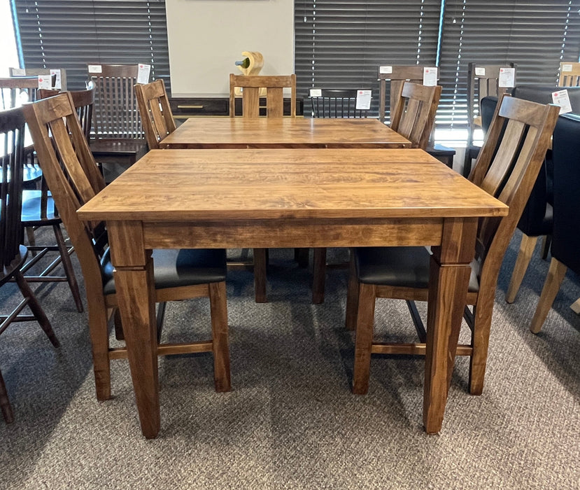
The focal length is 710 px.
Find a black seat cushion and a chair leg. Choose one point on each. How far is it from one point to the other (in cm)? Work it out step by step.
Black seat cushion: at (178, 268), depth ≈ 243.9 cm
Chair leg: at (364, 337), depth ≈ 250.6 cm
Difference across the image ≈ 69.0 cm
Depth difference = 250.6 - 243.9 = 6.7 cm
Total distance = √(difference across the image² + depth difference²) = √(69.0² + 6.7²) = 69.3 cm
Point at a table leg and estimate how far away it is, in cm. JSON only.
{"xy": [136, 316], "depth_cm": 220.6}
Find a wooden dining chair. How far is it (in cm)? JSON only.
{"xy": [95, 253], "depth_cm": 236.4}
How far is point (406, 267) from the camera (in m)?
2.445
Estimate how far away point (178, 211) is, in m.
2.043
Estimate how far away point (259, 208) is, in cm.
206.2
